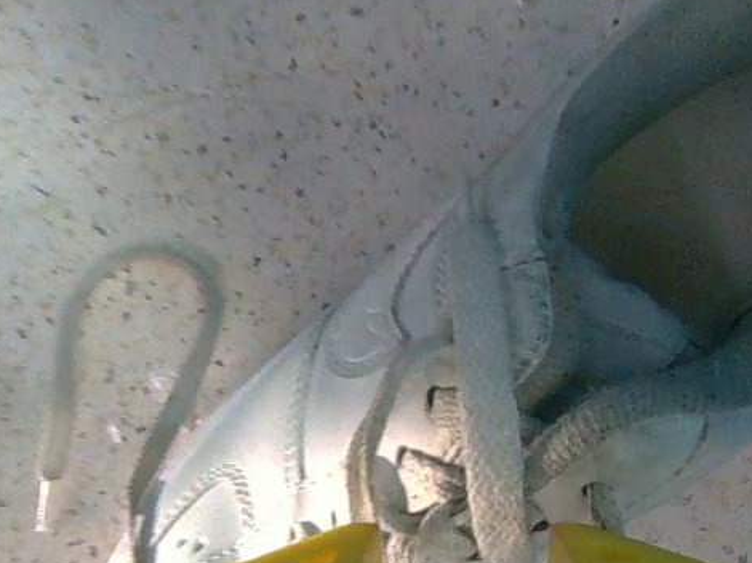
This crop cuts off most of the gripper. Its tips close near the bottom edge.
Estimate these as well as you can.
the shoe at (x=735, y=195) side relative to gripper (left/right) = right
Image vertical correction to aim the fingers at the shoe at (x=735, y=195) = up
